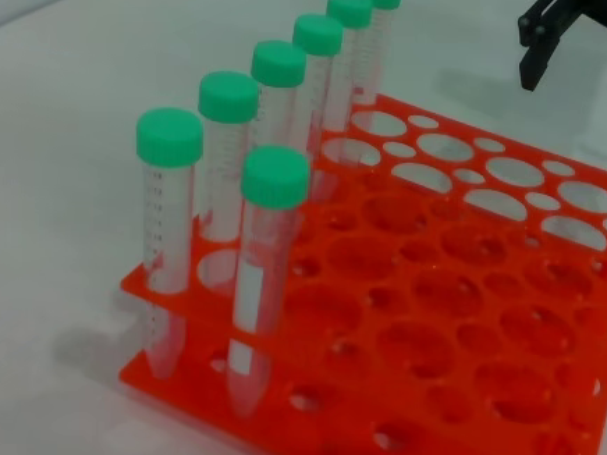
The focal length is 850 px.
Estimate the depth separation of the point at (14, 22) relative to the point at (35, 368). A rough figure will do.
23 centimeters
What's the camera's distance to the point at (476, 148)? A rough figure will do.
41 centimeters
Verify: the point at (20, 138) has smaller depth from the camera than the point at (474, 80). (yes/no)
yes
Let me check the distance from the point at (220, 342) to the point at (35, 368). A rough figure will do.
7 centimeters
